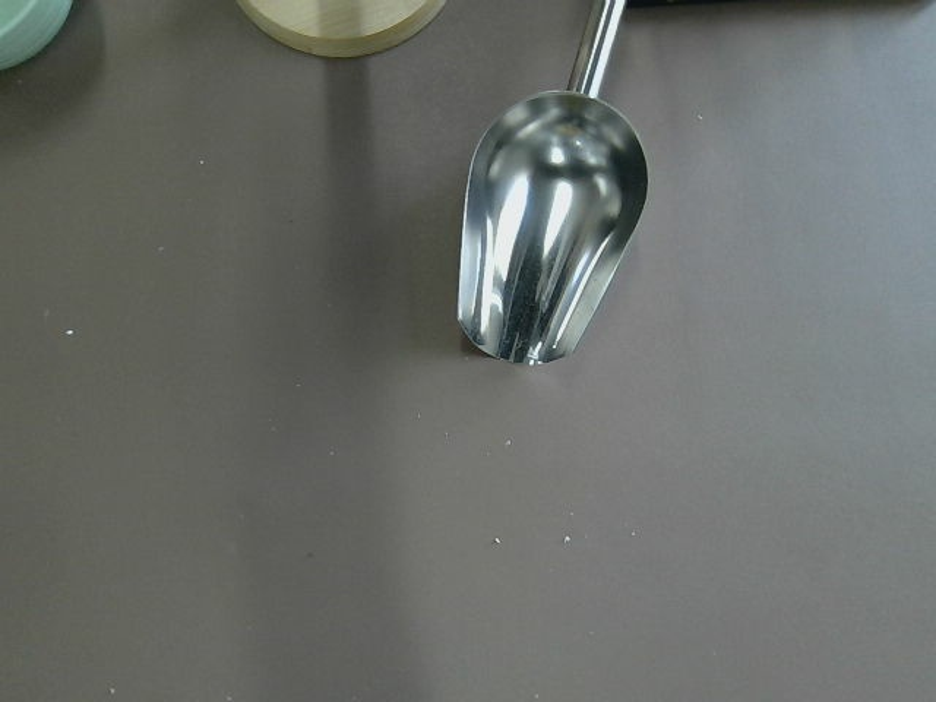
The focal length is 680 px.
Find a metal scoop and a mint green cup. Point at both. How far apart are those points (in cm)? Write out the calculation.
Metal scoop: pixel (557, 182), depth ~ 37.9 cm
Mint green cup: pixel (31, 22), depth ~ 36.5 cm
Difference across the image ~ 29.9 cm
Depth difference = 37.9 - 36.5 = 1.4 cm
Straight-line distance = sqrt(difference across the image**2 + depth difference**2) = sqrt(29.9**2 + 1.4**2) = 29.9 cm
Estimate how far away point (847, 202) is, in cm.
40.8
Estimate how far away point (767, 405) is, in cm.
39.7
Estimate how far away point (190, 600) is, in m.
0.38
